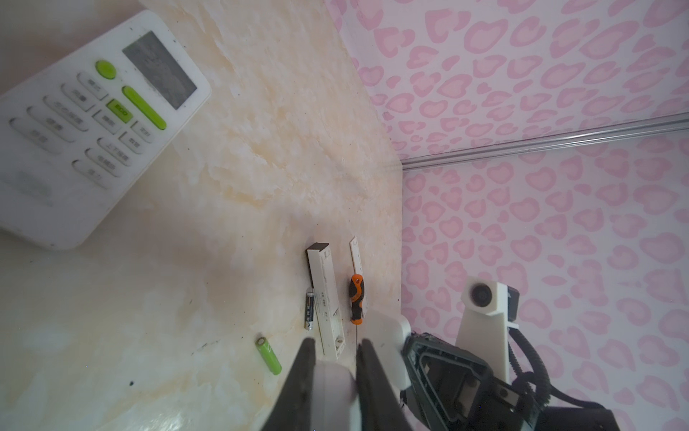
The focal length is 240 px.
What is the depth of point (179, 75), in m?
0.166
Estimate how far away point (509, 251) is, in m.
0.724
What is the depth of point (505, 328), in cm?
22.1
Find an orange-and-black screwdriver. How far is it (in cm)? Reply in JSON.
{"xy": [357, 279], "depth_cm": 42.0}
